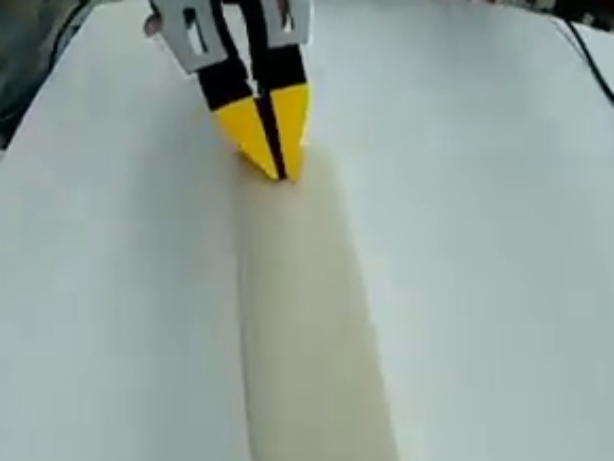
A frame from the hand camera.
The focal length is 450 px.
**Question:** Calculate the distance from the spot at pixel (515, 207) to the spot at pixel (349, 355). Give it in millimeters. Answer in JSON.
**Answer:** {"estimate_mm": 169}

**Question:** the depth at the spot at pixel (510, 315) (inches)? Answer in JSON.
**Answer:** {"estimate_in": 8.9}

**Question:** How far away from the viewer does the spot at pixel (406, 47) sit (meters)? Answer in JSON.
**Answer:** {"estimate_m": 0.396}

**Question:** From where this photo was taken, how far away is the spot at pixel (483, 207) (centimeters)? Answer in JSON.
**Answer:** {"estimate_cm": 27.4}

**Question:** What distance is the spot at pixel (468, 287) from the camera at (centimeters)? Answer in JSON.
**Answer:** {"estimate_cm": 23.6}

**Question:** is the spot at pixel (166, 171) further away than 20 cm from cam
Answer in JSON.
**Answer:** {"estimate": true}

